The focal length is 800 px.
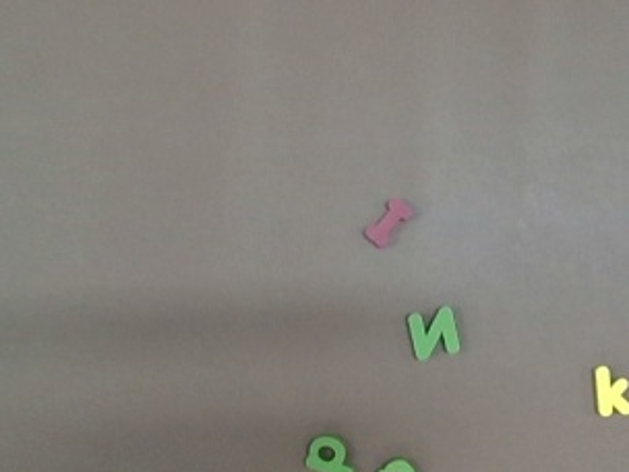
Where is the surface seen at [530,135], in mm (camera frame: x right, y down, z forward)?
(142, -67, 521)

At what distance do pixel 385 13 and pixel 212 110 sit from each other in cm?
13.0

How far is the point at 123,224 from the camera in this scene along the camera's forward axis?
551 millimetres

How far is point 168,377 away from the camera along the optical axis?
0.543m

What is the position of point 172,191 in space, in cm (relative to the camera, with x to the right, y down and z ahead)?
(-9.1, -2.8, 54.7)

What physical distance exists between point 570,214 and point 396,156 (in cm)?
12.1

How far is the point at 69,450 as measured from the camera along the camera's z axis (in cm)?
54.9

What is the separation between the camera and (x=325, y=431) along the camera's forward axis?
1.734ft

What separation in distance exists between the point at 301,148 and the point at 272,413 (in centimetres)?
17.6

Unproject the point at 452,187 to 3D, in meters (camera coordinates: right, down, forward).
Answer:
(0.091, -0.032, 0.525)

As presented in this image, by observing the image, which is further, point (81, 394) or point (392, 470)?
point (81, 394)

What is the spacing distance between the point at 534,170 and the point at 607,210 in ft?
0.180

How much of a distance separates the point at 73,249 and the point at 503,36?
12.41 inches

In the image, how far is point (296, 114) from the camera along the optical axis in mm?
540

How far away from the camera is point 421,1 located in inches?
20.99

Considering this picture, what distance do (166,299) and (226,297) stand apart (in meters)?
0.039

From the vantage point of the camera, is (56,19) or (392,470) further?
(56,19)

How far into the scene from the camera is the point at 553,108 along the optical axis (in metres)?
0.520

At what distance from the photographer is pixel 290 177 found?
538 millimetres

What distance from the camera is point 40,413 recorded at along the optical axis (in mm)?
553
